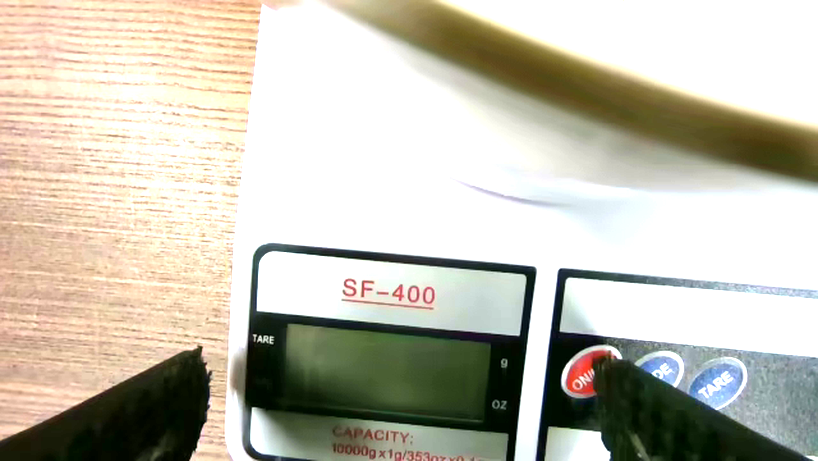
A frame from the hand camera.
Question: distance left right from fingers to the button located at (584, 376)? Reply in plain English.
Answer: About 4.3 cm to the right, I think.

